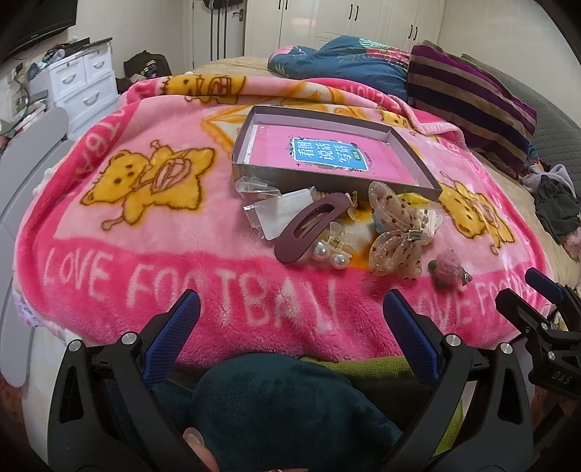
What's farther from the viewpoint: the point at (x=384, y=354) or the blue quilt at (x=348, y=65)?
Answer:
I'd go with the blue quilt at (x=348, y=65).
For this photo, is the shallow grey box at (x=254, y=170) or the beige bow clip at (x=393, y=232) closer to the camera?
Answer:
The beige bow clip is nearer the lens.
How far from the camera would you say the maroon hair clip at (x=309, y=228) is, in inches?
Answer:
It's roughly 8.6 in from the lens.
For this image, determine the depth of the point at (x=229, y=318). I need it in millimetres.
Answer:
Close to 175 mm.
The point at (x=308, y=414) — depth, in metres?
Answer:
Estimated at 0.110 m.
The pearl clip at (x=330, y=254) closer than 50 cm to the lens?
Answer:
yes
